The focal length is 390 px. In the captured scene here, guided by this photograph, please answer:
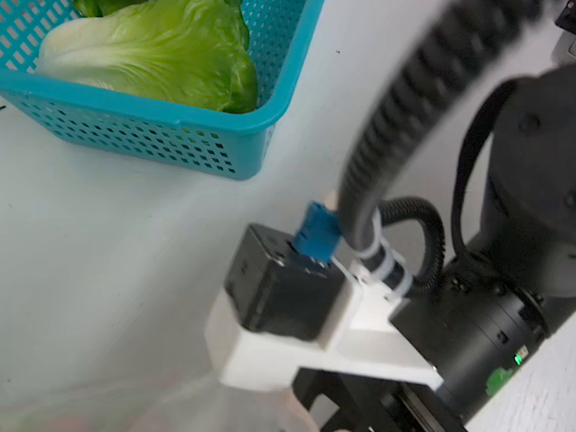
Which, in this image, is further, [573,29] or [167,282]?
[573,29]

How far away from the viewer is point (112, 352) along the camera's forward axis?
295 mm

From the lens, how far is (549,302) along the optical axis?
151mm

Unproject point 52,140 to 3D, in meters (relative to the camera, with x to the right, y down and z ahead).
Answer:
(-0.218, -0.064, 0.399)

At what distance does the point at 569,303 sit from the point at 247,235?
0.135m

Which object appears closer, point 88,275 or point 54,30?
point 88,275

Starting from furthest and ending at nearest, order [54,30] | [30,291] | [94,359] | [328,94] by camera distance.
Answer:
[328,94], [54,30], [30,291], [94,359]

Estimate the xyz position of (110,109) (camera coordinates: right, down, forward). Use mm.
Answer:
(-110, -62, 268)

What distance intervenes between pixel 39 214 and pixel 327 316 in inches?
12.84

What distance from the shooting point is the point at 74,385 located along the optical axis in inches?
11.21

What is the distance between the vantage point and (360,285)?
0.122m

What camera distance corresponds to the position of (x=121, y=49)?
325 mm

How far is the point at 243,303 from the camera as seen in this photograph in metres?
0.118

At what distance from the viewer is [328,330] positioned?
0.121m

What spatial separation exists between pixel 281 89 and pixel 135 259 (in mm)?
175

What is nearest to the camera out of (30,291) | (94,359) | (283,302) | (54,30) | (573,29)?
(283,302)

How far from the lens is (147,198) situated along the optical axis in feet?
1.187

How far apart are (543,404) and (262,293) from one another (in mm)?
266

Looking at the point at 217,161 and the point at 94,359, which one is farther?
the point at 217,161

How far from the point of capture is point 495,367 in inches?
6.10

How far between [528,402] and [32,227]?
1.350ft

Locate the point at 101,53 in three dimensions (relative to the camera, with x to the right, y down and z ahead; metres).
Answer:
(-0.140, -0.115, 0.328)

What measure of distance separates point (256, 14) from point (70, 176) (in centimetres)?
26.2
